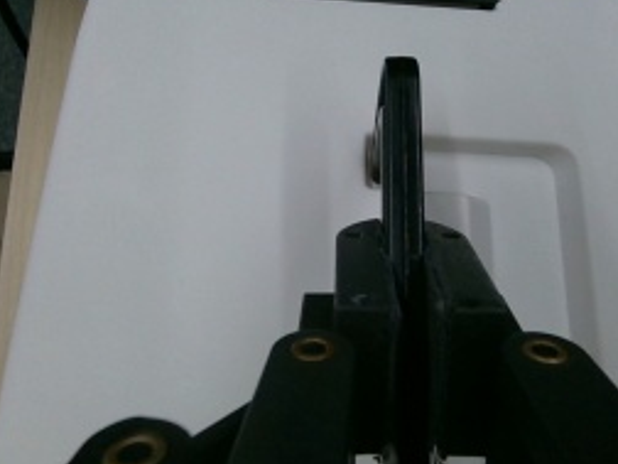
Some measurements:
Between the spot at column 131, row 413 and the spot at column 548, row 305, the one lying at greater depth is the spot at column 548, row 305.
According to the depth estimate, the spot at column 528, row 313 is 13 centimeters from the camera.
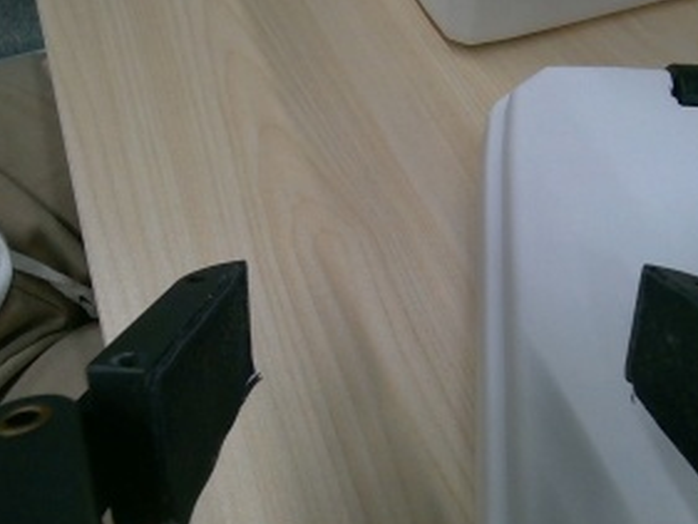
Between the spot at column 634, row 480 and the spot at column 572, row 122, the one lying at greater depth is the spot at column 572, row 122.
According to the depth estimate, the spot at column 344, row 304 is 17 centimeters from the camera.
